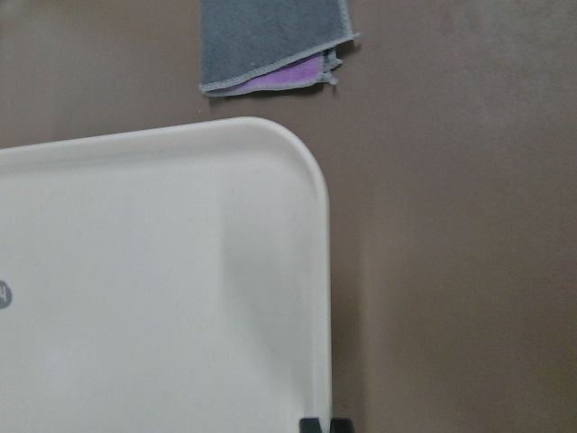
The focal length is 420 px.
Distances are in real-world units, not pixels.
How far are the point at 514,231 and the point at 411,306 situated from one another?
3.21 inches

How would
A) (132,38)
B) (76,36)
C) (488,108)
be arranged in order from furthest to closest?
(76,36) > (132,38) > (488,108)

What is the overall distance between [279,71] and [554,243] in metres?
0.225

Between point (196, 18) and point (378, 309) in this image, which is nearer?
point (378, 309)

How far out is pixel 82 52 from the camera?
42.8cm

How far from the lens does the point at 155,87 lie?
38.6 cm

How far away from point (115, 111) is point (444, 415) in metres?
0.382

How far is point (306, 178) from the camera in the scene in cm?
20.2

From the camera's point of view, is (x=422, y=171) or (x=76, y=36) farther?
(x=76, y=36)

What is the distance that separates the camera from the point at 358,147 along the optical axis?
0.998 feet

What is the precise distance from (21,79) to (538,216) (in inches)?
20.74

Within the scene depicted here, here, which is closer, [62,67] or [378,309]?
[378,309]

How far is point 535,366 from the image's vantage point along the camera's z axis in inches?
10.03

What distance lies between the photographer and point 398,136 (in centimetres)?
29.2

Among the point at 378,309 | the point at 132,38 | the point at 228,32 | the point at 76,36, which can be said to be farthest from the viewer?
the point at 76,36

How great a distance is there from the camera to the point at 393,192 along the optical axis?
0.961 feet

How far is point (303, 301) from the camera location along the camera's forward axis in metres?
0.195

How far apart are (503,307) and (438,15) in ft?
0.650

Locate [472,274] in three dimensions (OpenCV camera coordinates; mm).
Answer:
(119, 39, 271)

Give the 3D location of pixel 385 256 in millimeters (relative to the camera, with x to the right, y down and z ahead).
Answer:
(68, 29, 294)

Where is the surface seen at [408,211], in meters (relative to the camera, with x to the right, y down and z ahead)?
(0.082, -0.003, 0.288)

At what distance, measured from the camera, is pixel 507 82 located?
26.5cm

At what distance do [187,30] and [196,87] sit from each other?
5.5 centimetres
